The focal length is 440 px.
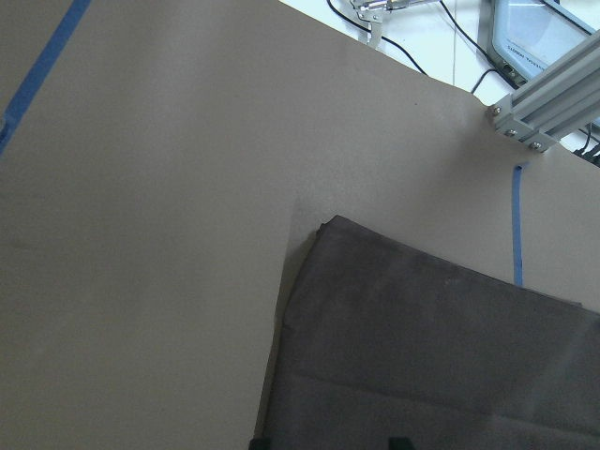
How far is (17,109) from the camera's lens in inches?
10.30

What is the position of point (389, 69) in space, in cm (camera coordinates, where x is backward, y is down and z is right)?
(-40.9, -14.8, 8.3)

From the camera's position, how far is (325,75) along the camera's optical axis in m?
0.37

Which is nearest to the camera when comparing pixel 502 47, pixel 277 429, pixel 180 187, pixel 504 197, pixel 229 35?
pixel 277 429

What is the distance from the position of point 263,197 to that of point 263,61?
0.12 meters

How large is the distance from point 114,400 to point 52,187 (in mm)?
126

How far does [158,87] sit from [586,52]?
0.34 m

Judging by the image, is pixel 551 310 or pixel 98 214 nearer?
pixel 98 214

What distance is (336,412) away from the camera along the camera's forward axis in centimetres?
27.6

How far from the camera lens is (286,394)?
0.27m

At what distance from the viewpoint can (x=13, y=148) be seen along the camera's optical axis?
0.831 ft

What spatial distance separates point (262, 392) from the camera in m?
0.26

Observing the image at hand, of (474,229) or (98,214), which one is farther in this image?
(474,229)

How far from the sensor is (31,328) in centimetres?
22.7

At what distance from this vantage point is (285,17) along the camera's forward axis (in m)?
0.38

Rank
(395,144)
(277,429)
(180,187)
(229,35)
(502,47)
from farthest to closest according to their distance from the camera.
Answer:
(502,47)
(395,144)
(229,35)
(180,187)
(277,429)

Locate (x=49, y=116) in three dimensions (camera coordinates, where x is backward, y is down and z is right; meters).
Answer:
(-0.268, -0.068, -0.155)

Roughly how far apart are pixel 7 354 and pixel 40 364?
0.052 feet

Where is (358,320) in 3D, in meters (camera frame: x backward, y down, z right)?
(-0.304, 0.065, 0.041)

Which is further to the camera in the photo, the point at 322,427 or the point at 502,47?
the point at 502,47

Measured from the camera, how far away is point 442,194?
38.0 centimetres

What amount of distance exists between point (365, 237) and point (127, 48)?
0.22 m

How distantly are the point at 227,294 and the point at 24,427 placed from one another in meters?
0.12
